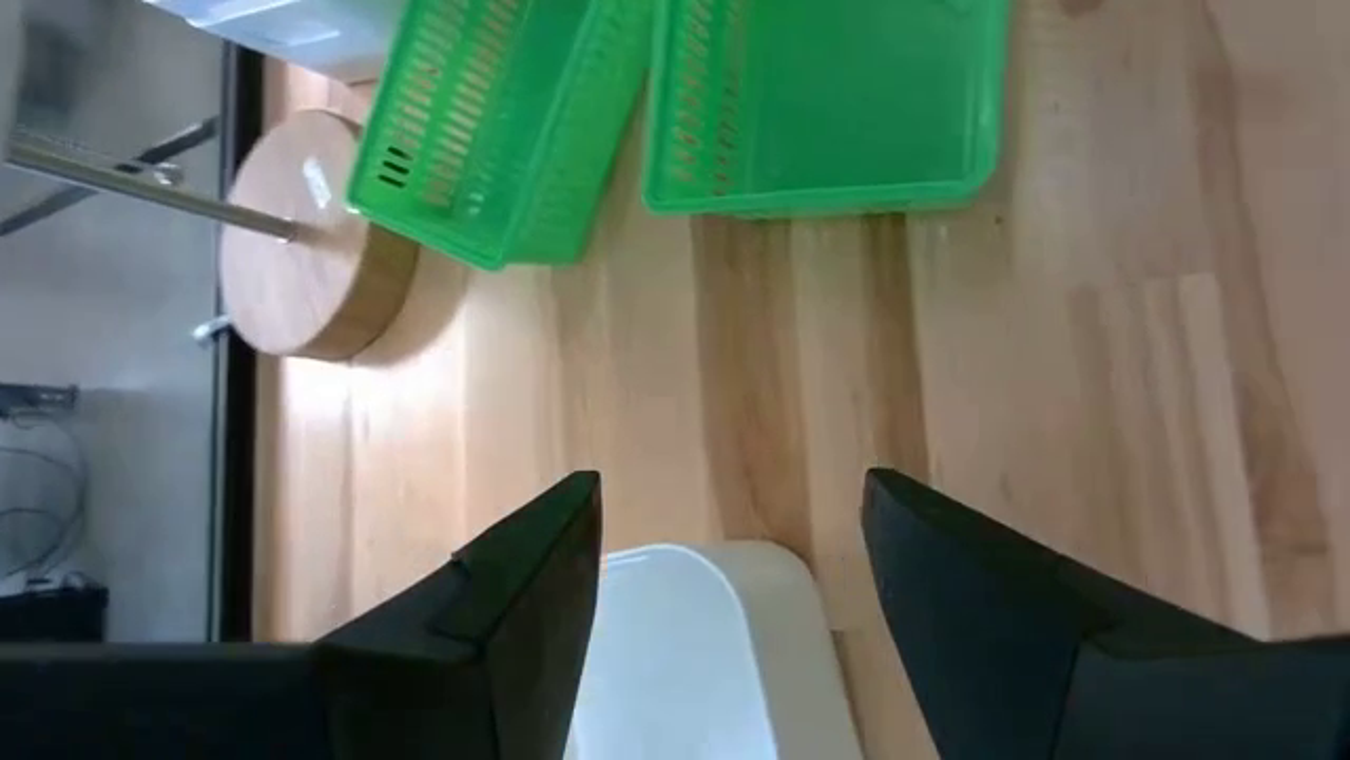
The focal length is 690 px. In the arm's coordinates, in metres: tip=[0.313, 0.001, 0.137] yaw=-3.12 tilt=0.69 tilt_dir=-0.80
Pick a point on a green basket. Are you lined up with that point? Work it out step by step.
Green basket: pixel (513, 74)
Going straight down, the gripper lands at: (924, 491)
Offset right in the picture ~ -0.190 m
Offset up in the picture ~ 0.213 m
Picture right, in the arm's axes = (cos(yaw), sin(yaw)) = (cos(-3.12), sin(-3.12)) = (-1.000, -0.022)
Picture up, in the arm's axes = (-sin(yaw), cos(yaw)) = (0.022, -1.000)
Move = offset right * picture right + offset up * picture up = -0.190 * (-1.000, -0.022) + 0.213 * (0.022, -1.000) = (0.195, -0.209) m
Target = tip + move = (0.313, 0.001) + (0.195, -0.209) = (0.508, -0.208) m
Distance to move = sqrt(0.195**2 + (-0.209)**2) = 0.286 m
Lined up (within 0.02 m)? 0.286 >= 0.02, so no
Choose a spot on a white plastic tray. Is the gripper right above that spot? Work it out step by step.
White plastic tray: pixel (709, 678)
Going straight down, the gripper lands at: (924, 491)
Offset right in the picture ~ -0.088 m
Offset up in the picture ~ -0.075 m
Picture right, in the arm's axes = (cos(yaw), sin(yaw)) = (cos(-3.12), sin(-3.12)) = (-1.000, -0.022)
Picture up, in the arm's axes = (-sin(yaw), cos(yaw)) = (0.022, -1.000)
Move = offset right * picture right + offset up * picture up = -0.088 * (-1.000, -0.022) + (-0.075) * (0.022, -1.000) = (0.086, 0.077) m
Target = tip + move = (0.313, 0.001) + (0.086, 0.077) = (0.399, 0.078) m
Distance to move = sqrt(0.086**2 + 0.077**2) = 0.115 m
Lined up (within 0.02 m)? 0.115 >= 0.02, so no
